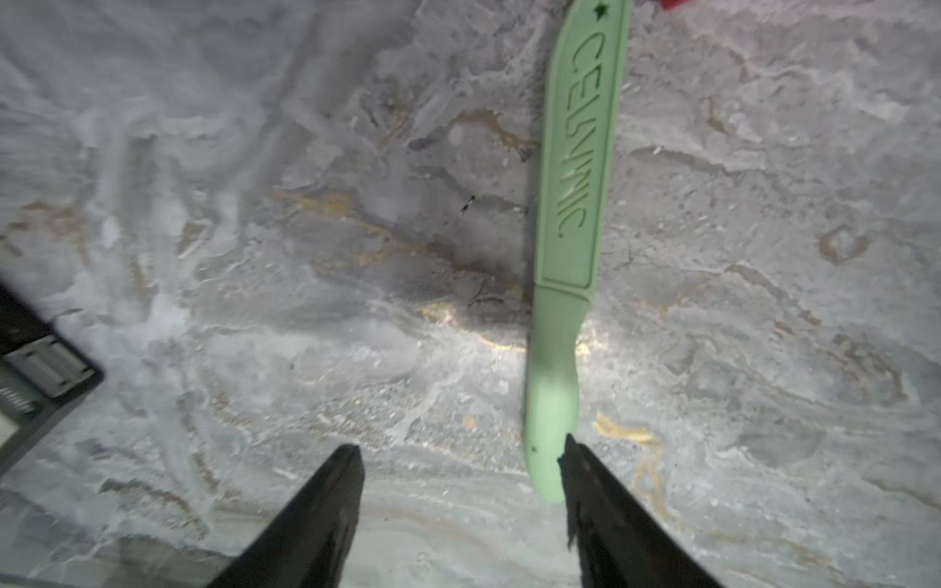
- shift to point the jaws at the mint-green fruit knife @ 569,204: Right: 33 mm, up: 61 mm.
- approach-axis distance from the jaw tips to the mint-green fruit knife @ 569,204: 38 mm.
